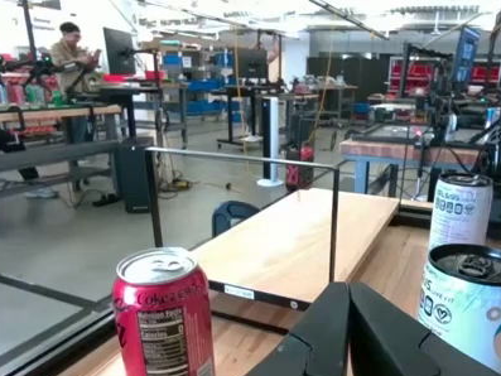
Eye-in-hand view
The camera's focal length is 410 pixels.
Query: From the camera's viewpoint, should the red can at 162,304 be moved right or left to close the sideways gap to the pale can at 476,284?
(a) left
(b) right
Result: (b) right
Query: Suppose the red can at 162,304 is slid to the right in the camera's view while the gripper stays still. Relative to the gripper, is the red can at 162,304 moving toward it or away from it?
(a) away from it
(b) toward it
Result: (b) toward it
